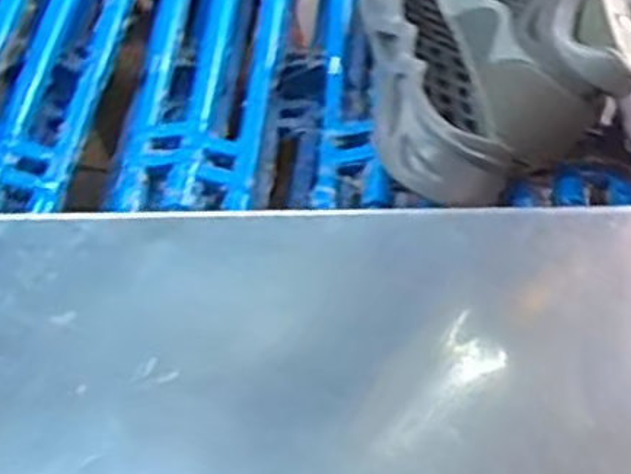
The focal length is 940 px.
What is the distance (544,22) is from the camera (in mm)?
654

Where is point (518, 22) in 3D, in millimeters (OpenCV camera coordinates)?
(145, -153, 669)

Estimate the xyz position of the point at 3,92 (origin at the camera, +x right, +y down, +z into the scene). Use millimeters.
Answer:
(-239, -112, 846)

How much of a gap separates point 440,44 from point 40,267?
0.354m

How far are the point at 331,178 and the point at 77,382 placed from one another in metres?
0.236

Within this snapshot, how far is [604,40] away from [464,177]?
0.448ft

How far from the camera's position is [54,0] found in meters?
0.907

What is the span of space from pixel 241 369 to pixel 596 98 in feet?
0.978

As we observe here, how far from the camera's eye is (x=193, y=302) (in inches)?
24.28

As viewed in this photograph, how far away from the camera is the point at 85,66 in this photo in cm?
84.6

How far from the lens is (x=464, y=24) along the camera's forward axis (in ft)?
2.380

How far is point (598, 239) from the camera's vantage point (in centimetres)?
58.9

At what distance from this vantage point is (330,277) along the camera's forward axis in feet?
2.005

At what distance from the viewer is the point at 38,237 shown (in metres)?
0.669

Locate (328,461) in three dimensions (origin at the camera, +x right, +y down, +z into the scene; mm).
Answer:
(9, 129, 546)

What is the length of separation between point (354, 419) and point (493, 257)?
0.138 meters

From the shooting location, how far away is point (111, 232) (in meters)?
0.673
